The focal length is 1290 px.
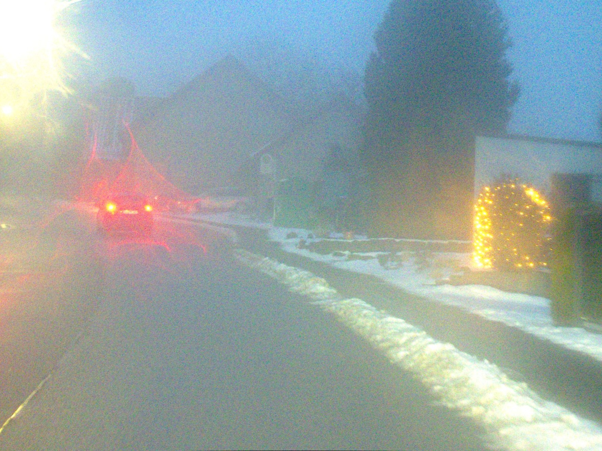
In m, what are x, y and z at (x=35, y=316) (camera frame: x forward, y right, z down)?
(16.46, -3.39, 1.16)

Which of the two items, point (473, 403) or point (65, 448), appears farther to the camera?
point (473, 403)

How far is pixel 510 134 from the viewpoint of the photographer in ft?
111

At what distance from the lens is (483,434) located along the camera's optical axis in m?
8.86

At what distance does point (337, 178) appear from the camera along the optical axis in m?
52.9

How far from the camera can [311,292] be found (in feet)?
69.1

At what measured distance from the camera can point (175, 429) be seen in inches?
342

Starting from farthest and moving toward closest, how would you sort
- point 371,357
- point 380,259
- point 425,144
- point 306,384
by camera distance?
point 425,144, point 380,259, point 371,357, point 306,384

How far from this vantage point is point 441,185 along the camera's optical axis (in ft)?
129

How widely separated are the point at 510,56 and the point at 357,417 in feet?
100

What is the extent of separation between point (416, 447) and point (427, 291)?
43.4 feet

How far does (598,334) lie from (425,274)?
947 cm

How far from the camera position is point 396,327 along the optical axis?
14313 millimetres

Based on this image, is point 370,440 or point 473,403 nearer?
point 370,440

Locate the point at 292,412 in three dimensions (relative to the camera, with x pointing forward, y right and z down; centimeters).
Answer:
(954, -6, 138)

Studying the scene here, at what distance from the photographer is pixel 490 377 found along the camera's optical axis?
10351mm

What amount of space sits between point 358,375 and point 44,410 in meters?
3.24

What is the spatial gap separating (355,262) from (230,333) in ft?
46.0

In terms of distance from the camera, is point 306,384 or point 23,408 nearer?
point 23,408

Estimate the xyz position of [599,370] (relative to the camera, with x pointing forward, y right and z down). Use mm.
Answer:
(11799, 2728, 1311)

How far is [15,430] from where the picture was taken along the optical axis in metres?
8.51

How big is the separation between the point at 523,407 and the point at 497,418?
253 millimetres

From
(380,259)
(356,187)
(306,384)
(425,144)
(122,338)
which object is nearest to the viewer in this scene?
(306,384)
